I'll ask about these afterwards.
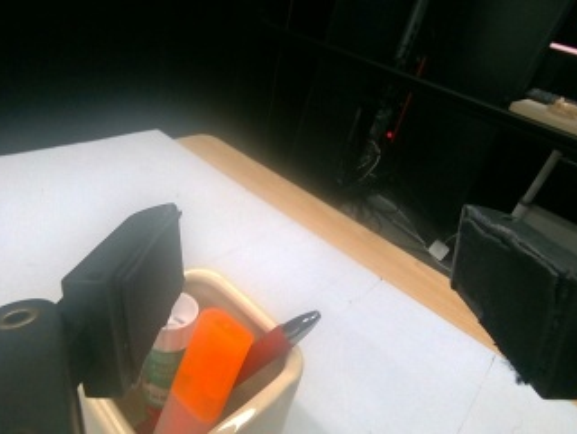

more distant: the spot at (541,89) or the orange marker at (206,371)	The spot at (541,89)
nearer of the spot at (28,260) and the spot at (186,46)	The spot at (28,260)
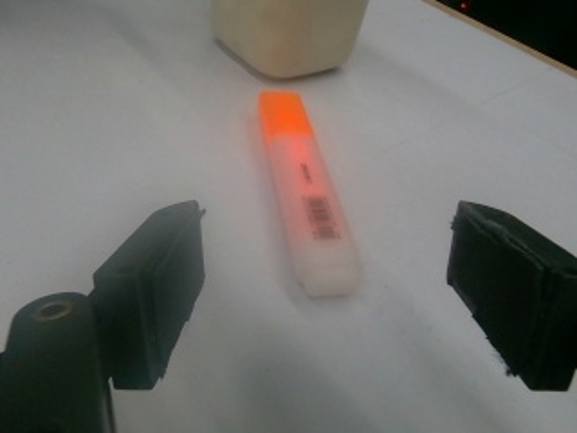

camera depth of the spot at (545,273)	7 centimeters
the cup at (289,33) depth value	22 centimeters
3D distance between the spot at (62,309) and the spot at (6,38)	24 centimeters
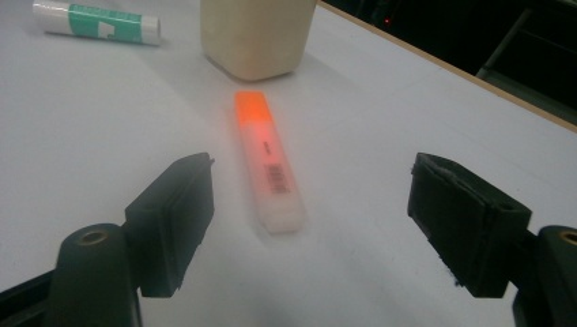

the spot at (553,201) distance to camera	24 centimeters
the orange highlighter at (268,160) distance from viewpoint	18 centimeters
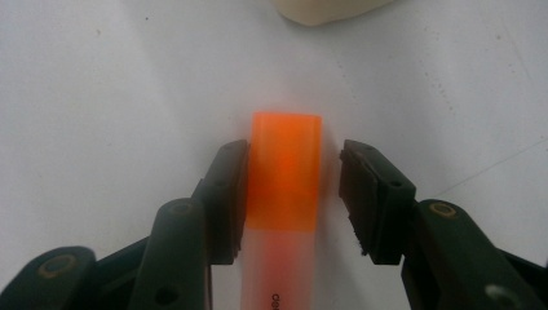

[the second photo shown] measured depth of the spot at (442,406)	13 centimeters
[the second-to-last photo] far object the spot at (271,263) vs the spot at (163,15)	The spot at (163,15)
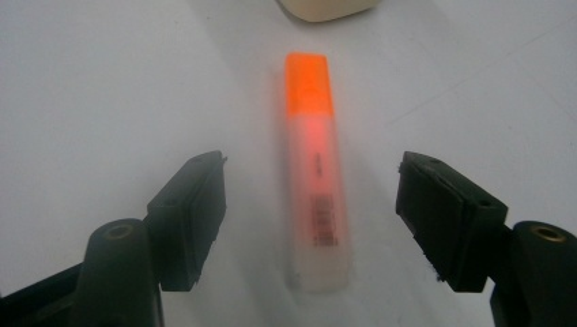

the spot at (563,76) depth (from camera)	22 centimeters
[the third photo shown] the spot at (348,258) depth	16 centimeters
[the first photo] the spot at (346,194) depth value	190 centimeters
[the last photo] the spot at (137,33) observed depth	17 centimeters
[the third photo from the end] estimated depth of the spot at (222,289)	13 centimeters
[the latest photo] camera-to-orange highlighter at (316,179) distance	14 centimeters
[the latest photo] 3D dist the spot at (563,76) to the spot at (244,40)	24 centimeters
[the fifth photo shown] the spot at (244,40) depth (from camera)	18 centimeters
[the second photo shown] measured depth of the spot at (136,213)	16 centimeters
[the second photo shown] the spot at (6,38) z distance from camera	23 centimeters
